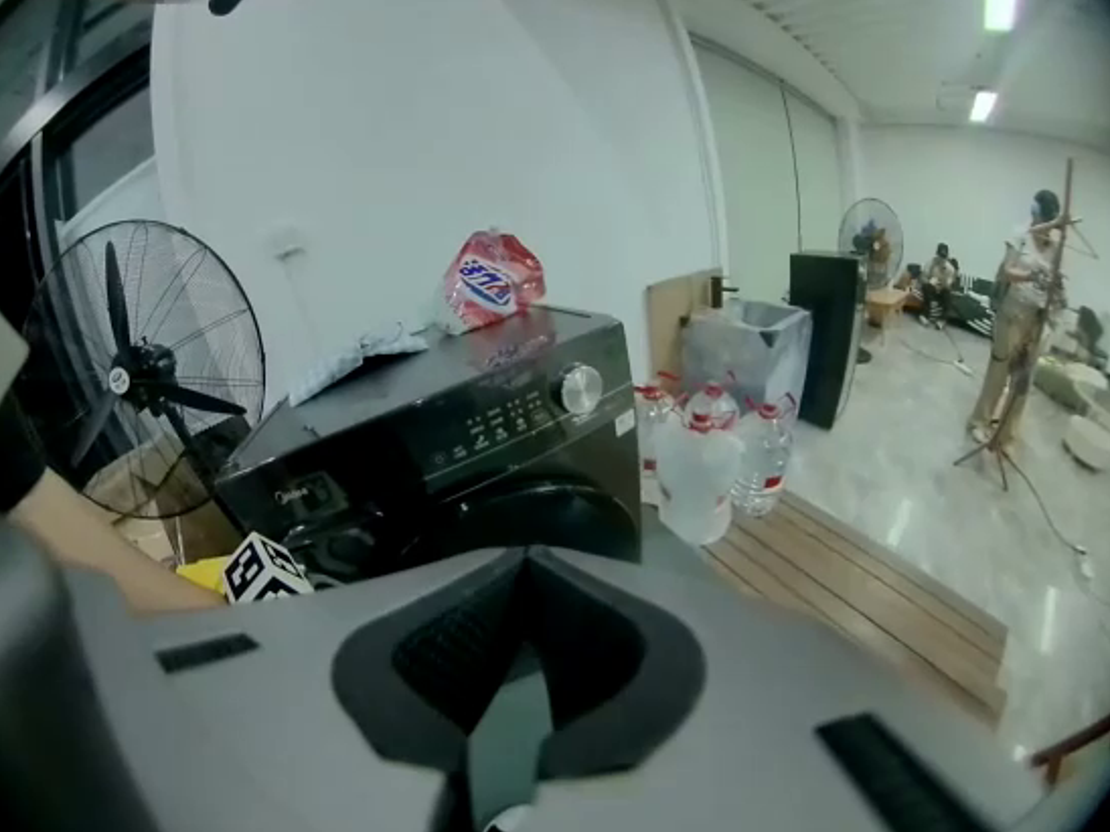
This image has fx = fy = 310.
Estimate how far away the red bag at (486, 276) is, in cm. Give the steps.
Physical span: about 21.4 cm
Edges: (441, 300), (532, 254)
Apparent span = sqrt((532 - 441)^2 + (300 - 254)^2) = 102 px
Distance from the camera = focal length * physical span / apparent span = 310 * 21.4 / 102 = 65.0 cm
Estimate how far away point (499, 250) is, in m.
0.608
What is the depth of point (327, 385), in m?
0.493
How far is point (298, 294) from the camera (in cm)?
83.5
